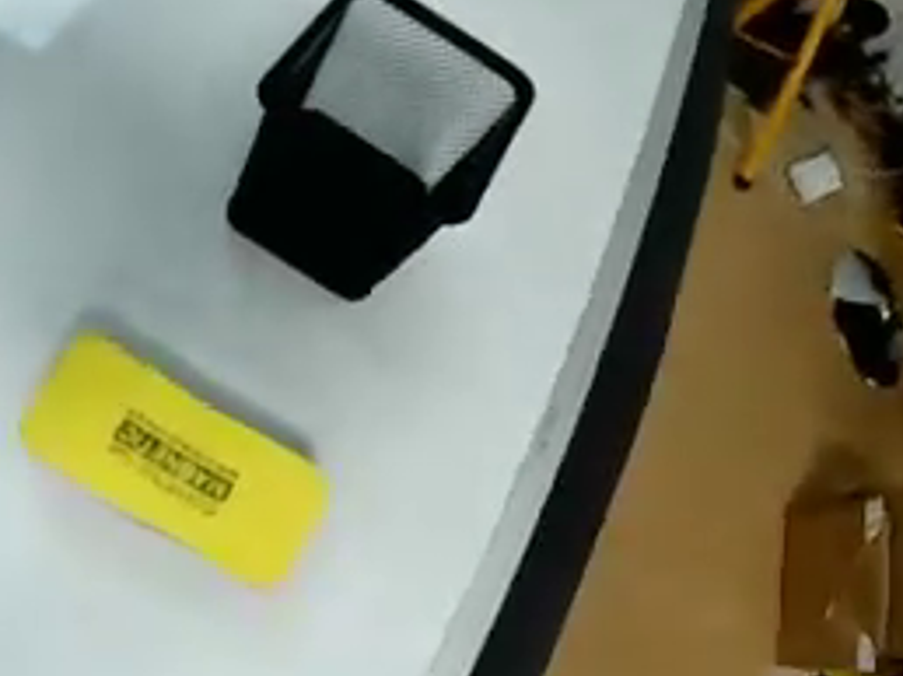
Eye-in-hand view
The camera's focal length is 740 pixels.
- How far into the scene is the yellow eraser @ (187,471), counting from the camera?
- Maybe 0.251 metres.
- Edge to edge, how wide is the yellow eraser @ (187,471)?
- 0.046 metres
